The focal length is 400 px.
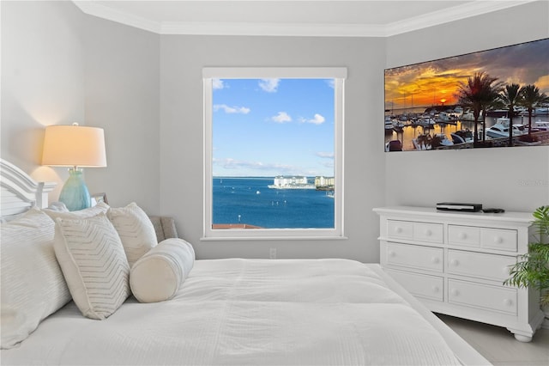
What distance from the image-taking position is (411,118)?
3.50m

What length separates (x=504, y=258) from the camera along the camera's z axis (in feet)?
9.31

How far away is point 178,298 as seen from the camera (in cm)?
169

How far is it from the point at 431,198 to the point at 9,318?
10.9ft

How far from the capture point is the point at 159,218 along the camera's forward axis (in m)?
3.65

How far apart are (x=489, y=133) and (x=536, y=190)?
1.91 ft

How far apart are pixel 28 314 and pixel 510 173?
11.1 feet

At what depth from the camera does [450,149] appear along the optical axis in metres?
3.41

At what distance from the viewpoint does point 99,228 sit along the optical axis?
5.25 feet

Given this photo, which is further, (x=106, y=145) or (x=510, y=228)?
(x=106, y=145)

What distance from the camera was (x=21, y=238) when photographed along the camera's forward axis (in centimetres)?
144

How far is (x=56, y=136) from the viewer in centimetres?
256

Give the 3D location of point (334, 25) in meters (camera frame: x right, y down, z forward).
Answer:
(0.57, -1.48, 3.76)

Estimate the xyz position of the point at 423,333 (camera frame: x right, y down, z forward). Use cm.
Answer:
(49, 49, 130)

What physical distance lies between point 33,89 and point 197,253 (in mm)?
1988

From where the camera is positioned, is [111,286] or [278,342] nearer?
[278,342]

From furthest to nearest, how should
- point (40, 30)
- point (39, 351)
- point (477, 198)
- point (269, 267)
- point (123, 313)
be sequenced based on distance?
point (477, 198) > point (40, 30) > point (269, 267) > point (123, 313) > point (39, 351)

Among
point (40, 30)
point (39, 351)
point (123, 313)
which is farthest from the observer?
point (40, 30)

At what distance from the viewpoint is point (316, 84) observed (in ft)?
13.0

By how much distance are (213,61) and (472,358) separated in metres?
3.29

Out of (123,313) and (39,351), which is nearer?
(39,351)

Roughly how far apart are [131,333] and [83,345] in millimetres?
141

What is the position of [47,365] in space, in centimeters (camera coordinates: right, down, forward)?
(-67, 54, 119)
